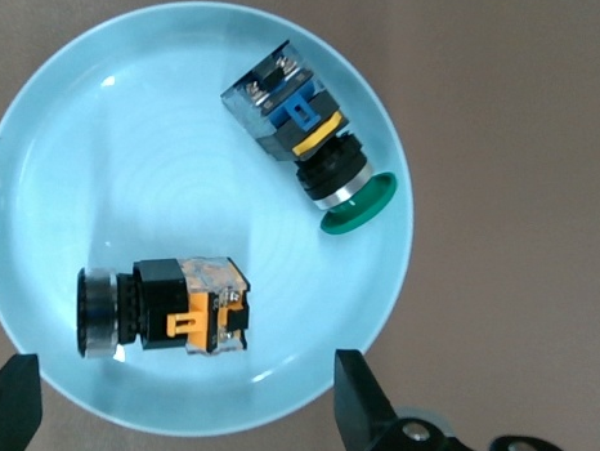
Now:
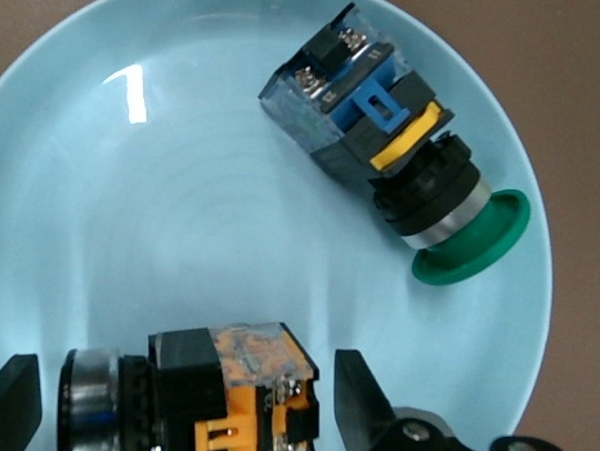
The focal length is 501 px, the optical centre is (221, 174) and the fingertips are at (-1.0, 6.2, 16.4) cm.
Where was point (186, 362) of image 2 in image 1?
[161, 278]
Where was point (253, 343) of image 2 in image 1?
[207, 269]
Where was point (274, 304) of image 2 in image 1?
[224, 244]
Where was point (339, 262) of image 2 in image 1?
[271, 216]
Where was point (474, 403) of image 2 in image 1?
[354, 322]
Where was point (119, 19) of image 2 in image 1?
[122, 33]
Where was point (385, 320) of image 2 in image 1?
[301, 259]
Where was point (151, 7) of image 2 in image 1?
[146, 25]
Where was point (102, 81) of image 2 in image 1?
[106, 77]
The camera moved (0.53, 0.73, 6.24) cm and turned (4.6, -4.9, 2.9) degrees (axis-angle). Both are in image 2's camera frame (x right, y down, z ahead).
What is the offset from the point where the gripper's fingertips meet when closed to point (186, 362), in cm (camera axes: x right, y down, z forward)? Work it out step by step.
Match in image 1: (161, 278)
Lens distortion: small
Without the rotation = (161, 278) rotated by (-4.6, 4.9, -2.9) degrees = (210, 322)
Parallax in y = 322 − 362 = -40 px
Pixels from centre = 322 − 174 = 148 px
Depth = (focal length × move down − pixels from centre × move ahead) / parallax = (501 × 0.73 − 148 × 6.24) / (-40) = (365.73 − 923.52) / (-40) = -557.79 / (-40) = 13.9 cm
Right of the camera = (x − centre x) × depth / focal length = (186 − 221) × 13.9 / 501 = -1.0 cm
Down from the camera = (y − centre y) × depth / focal length = (362 − 174) × 13.9 / 501 = 5.2 cm
From the fingertips = (right, down, depth) − fingertips = (-1.0, 5.2, 13.9) − (-1.0, 6.2, 16.4) = (0.0, -1.0, -2.5) cm
Would closing now pinch that exact spot? maybe
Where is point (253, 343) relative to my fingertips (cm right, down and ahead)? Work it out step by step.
Match in image 1: (207, 269)
Lens distortion: small
Without the rotation = (207, 269) rotated by (-4.6, 4.9, -2.9) degrees = (256, 311)
Parallax in y = 311 − 343 = -32 px
Pixels from centre = 311 − 174 = 137 px
Depth = (focal length × move down − pixels from centre × move ahead) / parallax = (501 × 0.73 − 137 × 6.24) / (-32) = (365.73 − 854.88) / (-32) = -489.15 / (-32) = 15.3 cm
Right of the camera = (x − centre x) × depth / focal length = (253 − 221) × 15.3 / 501 = 1.0 cm
Down from the camera = (y − centre y) × depth / focal length = (343 − 174) × 15.3 / 501 = 5.2 cm
From the fingertips = (right, down, depth) − fingertips = (1.0, 5.2, 15.3) − (-1.0, 6.2, 16.4) = (2.0, -1.0, -1.1) cm
Would closing now pinch that exact spot? maybe
